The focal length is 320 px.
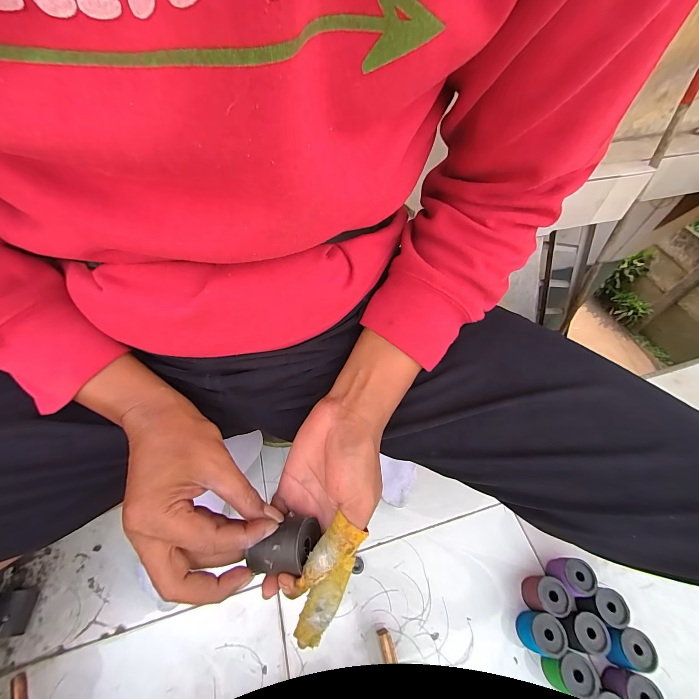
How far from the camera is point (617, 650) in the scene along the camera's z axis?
0.424 m

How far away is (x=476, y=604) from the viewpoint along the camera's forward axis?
1.565 ft

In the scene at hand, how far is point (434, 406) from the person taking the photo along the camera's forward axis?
0.976 ft

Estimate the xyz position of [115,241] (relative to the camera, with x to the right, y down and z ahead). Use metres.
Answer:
(-0.131, -0.061, 0.181)

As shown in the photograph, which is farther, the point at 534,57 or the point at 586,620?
the point at 586,620

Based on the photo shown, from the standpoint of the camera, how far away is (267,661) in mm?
432

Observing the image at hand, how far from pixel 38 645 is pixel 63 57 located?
2.172ft

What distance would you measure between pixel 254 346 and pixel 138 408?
0.109 metres

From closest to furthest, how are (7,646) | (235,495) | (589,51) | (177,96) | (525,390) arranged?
(177,96), (589,51), (235,495), (525,390), (7,646)

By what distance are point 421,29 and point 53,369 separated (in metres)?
0.328

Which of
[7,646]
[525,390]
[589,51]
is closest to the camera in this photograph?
[589,51]

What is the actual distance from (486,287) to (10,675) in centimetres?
73.3

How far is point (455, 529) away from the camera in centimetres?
53.0

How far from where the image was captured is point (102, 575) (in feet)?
1.558

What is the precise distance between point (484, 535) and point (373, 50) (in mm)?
624

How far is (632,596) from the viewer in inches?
18.96

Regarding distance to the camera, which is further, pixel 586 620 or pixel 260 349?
pixel 586 620

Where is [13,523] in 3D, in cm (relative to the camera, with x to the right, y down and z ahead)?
(-29.0, 15.0, 27.9)

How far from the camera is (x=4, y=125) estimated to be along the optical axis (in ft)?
0.428

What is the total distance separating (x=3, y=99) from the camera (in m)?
0.127

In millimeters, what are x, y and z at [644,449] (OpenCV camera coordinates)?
(232, 78, 253)

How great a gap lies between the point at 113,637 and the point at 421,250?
2.066 ft

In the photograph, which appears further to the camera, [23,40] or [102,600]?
[102,600]
